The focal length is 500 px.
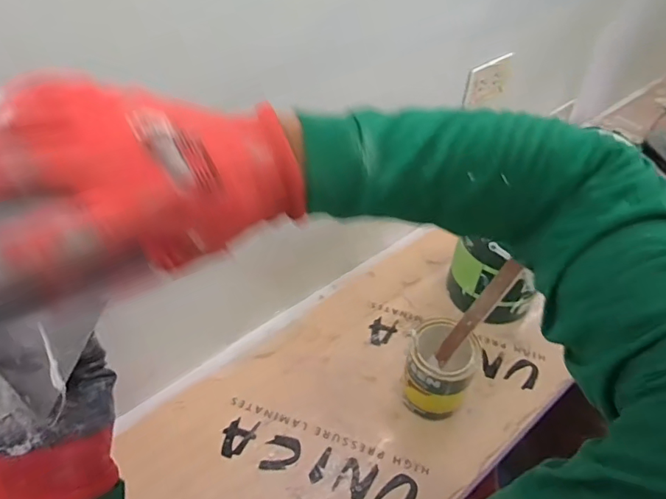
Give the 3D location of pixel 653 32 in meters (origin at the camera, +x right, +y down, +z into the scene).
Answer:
(1.061, -0.720, 1.594)

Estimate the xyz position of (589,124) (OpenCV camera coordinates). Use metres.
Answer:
(0.730, -0.357, 1.381)

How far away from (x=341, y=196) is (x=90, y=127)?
136 mm

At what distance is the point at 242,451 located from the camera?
758mm

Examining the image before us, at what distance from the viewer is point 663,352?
0.24m

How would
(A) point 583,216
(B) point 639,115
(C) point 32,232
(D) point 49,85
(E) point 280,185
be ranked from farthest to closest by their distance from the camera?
(B) point 639,115
(A) point 583,216
(E) point 280,185
(D) point 49,85
(C) point 32,232

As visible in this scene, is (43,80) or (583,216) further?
(583,216)

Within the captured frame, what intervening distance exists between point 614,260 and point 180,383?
2.299 feet

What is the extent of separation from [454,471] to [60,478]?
0.57 meters

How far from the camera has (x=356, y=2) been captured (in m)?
0.89

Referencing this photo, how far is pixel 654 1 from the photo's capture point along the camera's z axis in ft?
4.84

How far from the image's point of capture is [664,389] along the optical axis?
0.23m

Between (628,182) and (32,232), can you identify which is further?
(628,182)

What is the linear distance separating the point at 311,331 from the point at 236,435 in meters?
0.22

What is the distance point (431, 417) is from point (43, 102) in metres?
0.70

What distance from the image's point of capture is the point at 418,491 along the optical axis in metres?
0.71

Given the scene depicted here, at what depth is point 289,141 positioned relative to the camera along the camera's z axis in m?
0.29

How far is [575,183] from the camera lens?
31.8cm

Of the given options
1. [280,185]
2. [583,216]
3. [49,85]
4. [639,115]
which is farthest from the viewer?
[639,115]

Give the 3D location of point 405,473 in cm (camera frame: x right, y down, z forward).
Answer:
(10.8, 33.0, 73.1)

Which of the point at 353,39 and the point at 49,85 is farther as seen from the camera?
the point at 353,39

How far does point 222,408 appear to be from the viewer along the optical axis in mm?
803

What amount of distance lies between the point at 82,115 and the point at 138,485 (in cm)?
63.1
